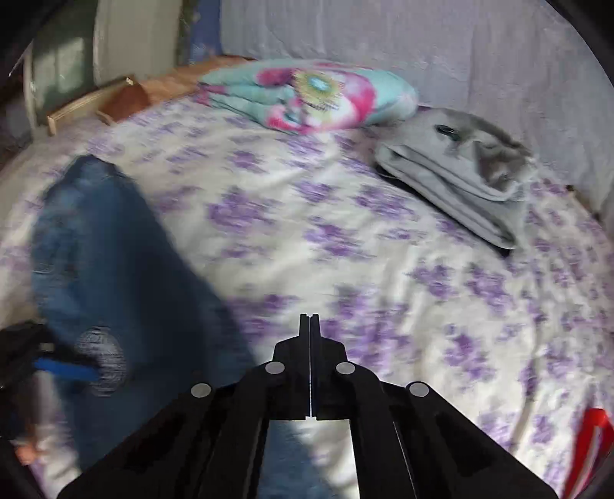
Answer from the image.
Let me know the depth of the point at [270, 311]. Answer in cm. Digits only.
16.8
Compare the depth of the point at [314, 158] and the point at [415, 219]; which is closer to the camera?
point at [415, 219]
What is the true 3D distance from the purple-flowered sheet located at [384, 250] to the point at [288, 71] in cm? Digits only.
33.1
